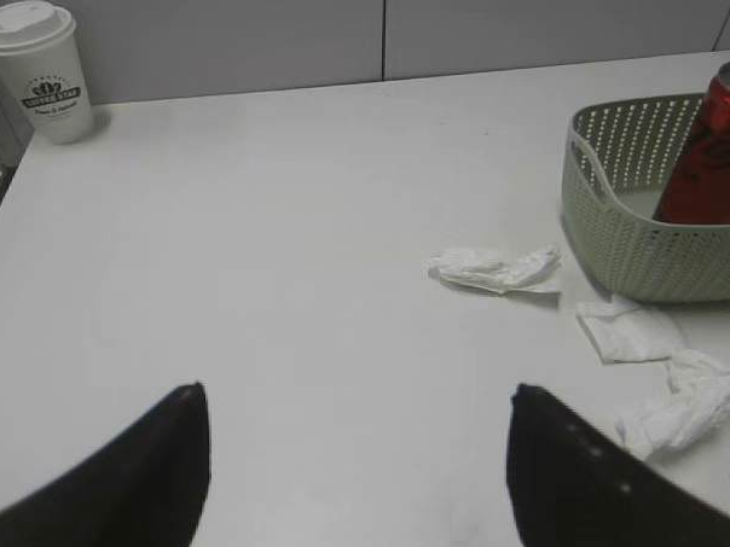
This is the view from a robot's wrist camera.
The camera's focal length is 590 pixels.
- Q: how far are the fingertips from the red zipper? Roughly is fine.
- I don't see the red zipper anywhere in the frame.
